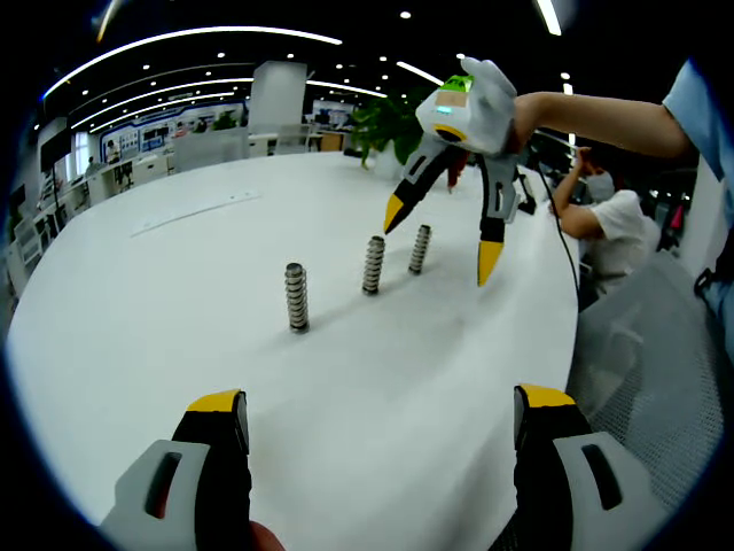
I want to know how far the pins at x=297, y=297 is from the camera. Give it in mm. A rough figure will do. Leave out the unit.
171
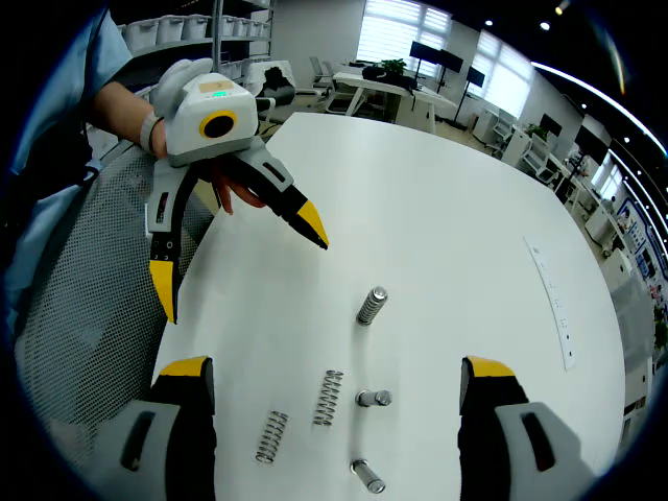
I want to know how far the surface at x=491, y=259 is from the camera. Give it in mm. A rough figure will do. Leave out the unit.
296
